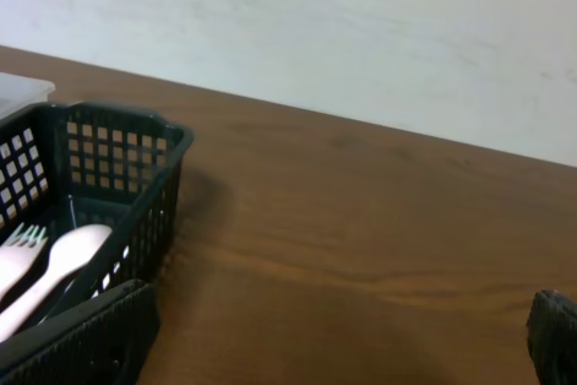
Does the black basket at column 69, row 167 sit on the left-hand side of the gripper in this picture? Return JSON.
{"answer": true}

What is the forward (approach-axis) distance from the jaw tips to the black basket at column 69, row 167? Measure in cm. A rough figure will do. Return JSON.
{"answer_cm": 23}

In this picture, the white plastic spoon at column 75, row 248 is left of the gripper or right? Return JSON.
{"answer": "left"}

